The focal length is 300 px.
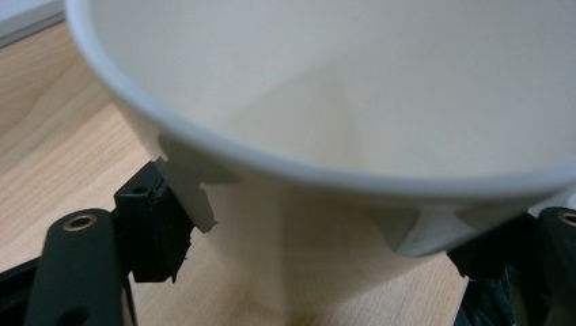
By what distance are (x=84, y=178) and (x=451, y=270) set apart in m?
0.187

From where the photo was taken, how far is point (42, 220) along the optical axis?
0.444 ft

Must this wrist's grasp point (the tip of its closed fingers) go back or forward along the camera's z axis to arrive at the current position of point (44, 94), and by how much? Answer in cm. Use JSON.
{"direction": "forward", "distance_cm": 6.4}

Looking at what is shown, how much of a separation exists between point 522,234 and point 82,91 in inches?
8.74

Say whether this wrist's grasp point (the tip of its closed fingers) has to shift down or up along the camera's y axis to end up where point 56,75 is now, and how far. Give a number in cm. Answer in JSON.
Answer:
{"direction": "up", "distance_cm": 5.7}

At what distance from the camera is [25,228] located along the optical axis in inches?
5.23

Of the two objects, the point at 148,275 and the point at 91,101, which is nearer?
the point at 148,275

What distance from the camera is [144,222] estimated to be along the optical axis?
7.1 centimetres

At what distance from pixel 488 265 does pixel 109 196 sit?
15.7 centimetres

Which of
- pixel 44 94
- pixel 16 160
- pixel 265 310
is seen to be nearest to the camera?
pixel 265 310

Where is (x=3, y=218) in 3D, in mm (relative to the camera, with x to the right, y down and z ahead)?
(-130, 25, 134)

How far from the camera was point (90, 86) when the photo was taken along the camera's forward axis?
18.2 cm

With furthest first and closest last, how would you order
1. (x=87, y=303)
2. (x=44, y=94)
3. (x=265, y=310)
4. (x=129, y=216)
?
(x=44, y=94) → (x=265, y=310) → (x=129, y=216) → (x=87, y=303)

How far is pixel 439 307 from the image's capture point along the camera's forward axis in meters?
0.131

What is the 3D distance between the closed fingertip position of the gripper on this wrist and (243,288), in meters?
0.061

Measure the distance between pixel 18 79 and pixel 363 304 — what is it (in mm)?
234

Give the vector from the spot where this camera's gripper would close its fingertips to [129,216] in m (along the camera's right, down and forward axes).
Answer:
(-0.048, 0.011, -0.040)

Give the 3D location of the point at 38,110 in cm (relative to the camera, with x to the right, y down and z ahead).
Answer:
(-14.4, -3.0, 16.8)

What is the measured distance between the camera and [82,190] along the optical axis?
145 millimetres

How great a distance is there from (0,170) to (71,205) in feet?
0.142

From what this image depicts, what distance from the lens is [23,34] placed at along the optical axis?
199 mm

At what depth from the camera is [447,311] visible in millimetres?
130

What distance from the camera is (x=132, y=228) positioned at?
0.072 meters

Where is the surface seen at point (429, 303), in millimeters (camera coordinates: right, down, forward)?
(64, 63, 131)

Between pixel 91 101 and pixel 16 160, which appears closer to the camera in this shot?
pixel 16 160

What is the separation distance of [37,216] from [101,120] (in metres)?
0.061

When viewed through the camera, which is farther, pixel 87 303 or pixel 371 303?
pixel 371 303
